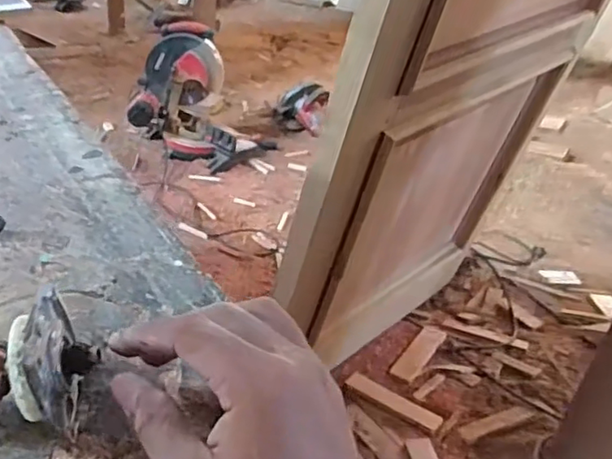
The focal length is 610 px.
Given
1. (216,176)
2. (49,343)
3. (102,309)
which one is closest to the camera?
(49,343)

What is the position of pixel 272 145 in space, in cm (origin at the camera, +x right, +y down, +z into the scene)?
(-15.2, -34.3, 249.9)

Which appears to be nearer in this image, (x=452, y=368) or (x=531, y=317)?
(x=452, y=368)

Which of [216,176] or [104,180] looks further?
[216,176]

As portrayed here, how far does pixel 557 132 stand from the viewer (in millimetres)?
2710

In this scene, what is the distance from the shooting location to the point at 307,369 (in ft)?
0.880

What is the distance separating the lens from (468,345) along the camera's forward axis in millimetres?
1547

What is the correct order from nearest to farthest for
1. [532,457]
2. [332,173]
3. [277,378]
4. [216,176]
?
1. [277,378]
2. [332,173]
3. [532,457]
4. [216,176]

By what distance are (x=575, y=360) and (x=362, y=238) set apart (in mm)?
722

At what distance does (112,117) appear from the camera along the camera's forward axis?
2645 mm

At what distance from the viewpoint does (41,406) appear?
26.4cm

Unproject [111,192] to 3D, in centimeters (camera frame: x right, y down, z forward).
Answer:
(-17.4, -3.3, 51.8)

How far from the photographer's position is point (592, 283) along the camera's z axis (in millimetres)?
1884

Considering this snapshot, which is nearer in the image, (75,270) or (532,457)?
(75,270)

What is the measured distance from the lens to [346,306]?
122.6 cm

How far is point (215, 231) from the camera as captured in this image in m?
1.930

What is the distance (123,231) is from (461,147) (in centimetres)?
85.8

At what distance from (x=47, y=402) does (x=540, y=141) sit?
2609 millimetres

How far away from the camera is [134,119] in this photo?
2321 millimetres

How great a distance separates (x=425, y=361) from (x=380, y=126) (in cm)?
77.1

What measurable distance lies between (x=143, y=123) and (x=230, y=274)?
36.48 inches

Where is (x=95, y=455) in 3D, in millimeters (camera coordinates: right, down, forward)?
(-106, 113, 288)

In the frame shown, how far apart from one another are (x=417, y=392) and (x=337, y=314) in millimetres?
297
